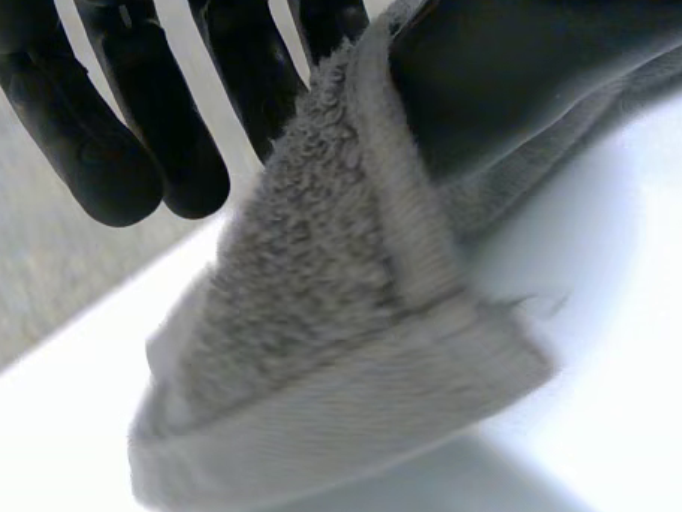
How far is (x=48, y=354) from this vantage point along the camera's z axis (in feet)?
1.61

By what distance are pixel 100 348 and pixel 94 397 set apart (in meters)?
0.08

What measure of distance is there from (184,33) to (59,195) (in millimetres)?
193

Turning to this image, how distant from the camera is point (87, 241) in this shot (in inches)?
20.98

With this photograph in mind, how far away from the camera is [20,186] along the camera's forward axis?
0.50 metres

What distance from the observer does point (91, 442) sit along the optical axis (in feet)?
1.03

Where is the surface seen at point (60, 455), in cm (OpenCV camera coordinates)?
(-15.7, 11.2, 32.0)

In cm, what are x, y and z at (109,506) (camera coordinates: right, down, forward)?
(-10.2, 11.0, 25.5)

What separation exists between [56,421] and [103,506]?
12.9 centimetres

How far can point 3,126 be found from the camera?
48.4 cm

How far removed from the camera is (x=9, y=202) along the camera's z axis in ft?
1.63

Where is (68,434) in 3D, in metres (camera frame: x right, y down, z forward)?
(-0.161, 0.105, 0.337)

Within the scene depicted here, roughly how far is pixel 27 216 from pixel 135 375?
23.8cm

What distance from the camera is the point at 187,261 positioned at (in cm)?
51.0

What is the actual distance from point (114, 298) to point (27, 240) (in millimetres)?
94

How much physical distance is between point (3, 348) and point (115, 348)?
0.578 feet

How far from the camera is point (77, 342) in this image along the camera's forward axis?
1.564ft

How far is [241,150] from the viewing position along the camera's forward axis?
0.59 m

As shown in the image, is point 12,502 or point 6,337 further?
point 6,337
